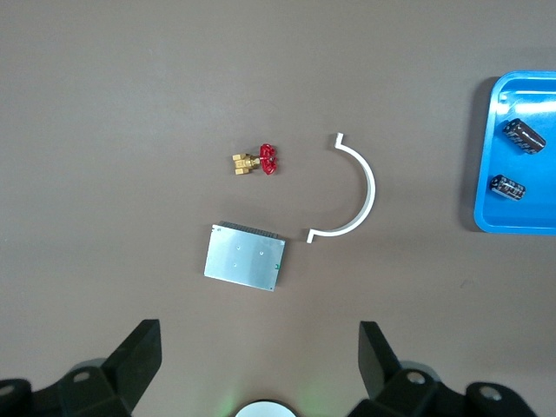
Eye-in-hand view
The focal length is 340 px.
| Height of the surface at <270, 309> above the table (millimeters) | 0 |
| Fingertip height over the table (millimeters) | 453 |
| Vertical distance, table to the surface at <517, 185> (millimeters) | 24 |
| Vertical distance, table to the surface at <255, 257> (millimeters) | 35 |
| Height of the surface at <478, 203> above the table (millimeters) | 31 |
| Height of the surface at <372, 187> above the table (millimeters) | 23 |
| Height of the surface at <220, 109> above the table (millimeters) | 0 |
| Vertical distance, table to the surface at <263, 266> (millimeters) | 35 |
